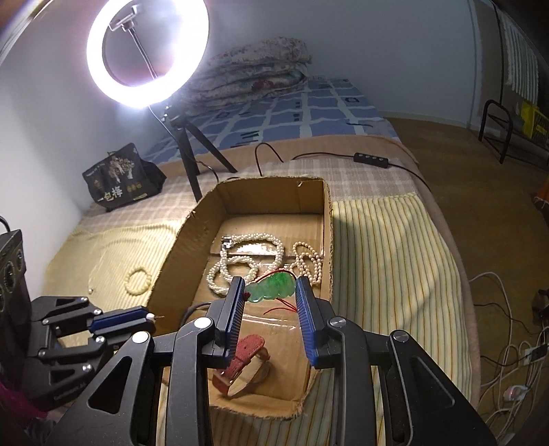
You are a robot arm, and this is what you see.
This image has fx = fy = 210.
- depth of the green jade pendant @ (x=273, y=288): 12 cm.
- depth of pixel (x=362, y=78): 111 cm.
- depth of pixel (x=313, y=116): 64 cm.
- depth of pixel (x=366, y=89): 116 cm.
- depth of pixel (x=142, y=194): 46 cm.
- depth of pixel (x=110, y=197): 46 cm.
